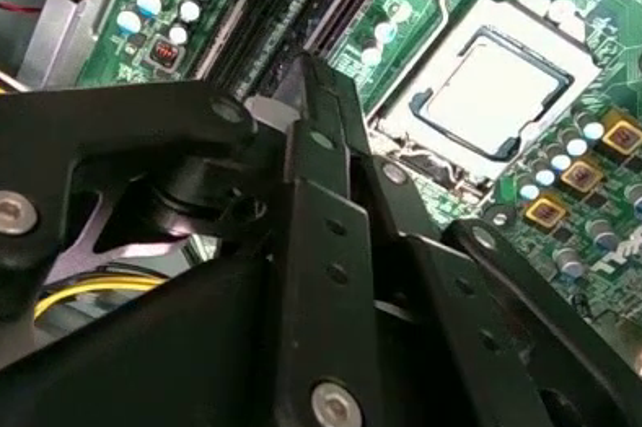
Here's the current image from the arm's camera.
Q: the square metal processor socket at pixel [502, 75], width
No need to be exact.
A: 54 mm
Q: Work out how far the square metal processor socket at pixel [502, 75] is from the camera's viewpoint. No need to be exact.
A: 201 mm
